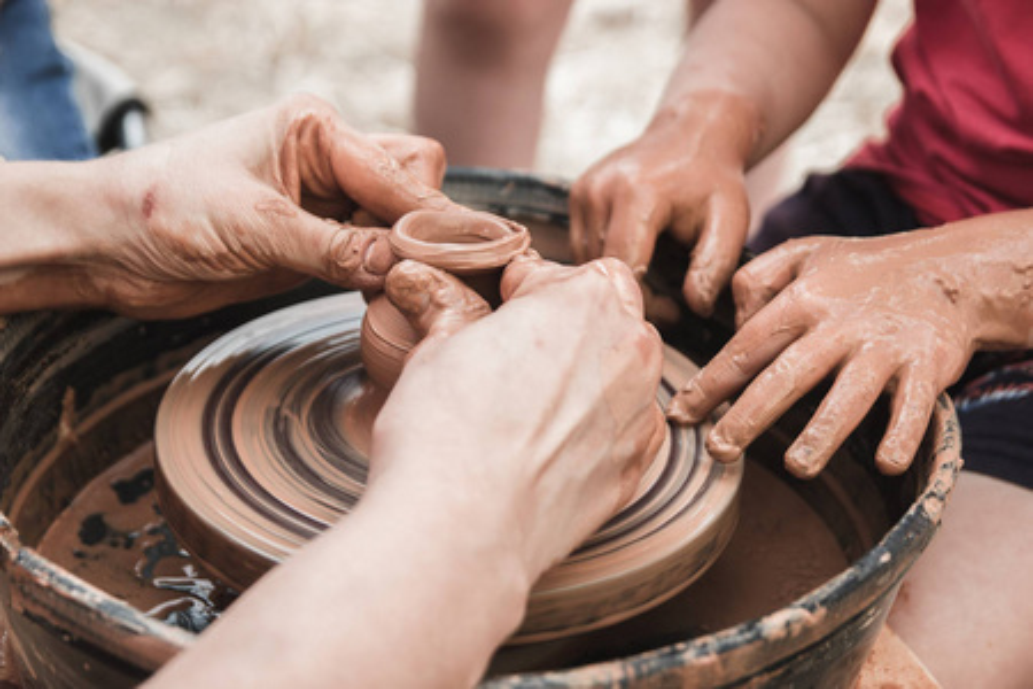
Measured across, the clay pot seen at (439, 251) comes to 5.8 centimeters.
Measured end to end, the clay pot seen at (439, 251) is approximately 9.0 centimeters.
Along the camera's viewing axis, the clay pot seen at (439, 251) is 71.5 centimeters out.
